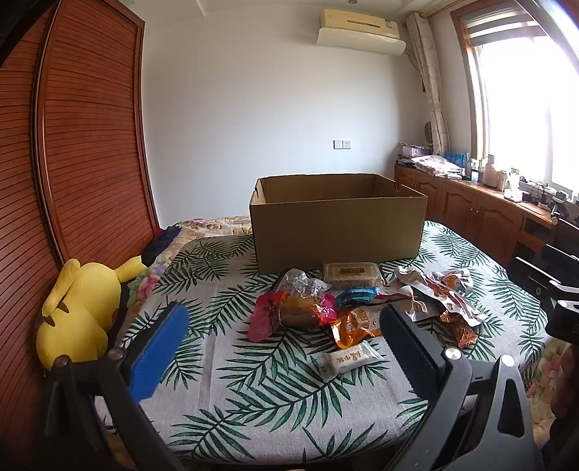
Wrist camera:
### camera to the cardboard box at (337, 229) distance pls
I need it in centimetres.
35.3 cm

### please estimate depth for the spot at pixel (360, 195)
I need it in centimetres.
56.7 cm

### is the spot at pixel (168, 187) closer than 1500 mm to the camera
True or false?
false

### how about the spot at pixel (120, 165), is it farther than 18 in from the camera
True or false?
true

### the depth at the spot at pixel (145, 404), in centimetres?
15.0 cm

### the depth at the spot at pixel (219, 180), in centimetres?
204.6 cm

